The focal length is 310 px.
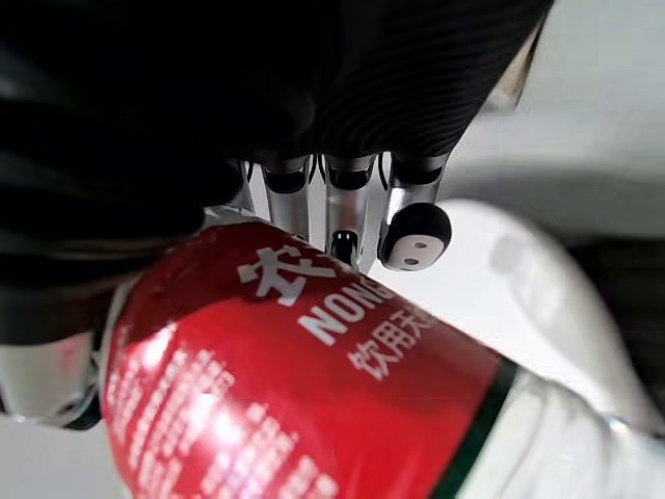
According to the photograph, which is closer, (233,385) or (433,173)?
(233,385)

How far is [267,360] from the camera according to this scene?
0.207 ft

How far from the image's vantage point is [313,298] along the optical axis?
72mm

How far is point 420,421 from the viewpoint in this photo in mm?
51

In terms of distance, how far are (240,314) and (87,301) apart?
0.030 meters

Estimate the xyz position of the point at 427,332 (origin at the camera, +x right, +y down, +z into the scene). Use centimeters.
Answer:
(2.4, 1.5, 7.0)

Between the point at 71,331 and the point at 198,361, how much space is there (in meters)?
0.027

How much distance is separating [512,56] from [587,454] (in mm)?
77

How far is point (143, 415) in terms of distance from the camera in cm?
6.9

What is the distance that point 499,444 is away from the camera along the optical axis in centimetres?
4.8

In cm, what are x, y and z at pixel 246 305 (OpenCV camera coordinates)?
(-1.7, 0.9, 7.0)

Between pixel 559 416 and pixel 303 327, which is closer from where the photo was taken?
pixel 559 416

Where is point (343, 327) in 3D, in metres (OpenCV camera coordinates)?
(0.005, 0.014, 0.068)

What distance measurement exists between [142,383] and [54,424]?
0.109 ft

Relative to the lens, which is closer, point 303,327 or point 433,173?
point 303,327

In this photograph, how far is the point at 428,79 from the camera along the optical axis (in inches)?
2.33

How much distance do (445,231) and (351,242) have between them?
0.137 feet

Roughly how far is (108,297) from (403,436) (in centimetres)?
6.6

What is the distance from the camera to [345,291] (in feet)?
0.250

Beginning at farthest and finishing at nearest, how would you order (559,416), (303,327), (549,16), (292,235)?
(549,16) > (292,235) > (303,327) > (559,416)

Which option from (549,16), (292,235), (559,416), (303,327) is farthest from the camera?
(549,16)

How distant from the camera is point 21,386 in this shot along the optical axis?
70 millimetres

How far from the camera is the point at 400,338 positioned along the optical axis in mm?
67
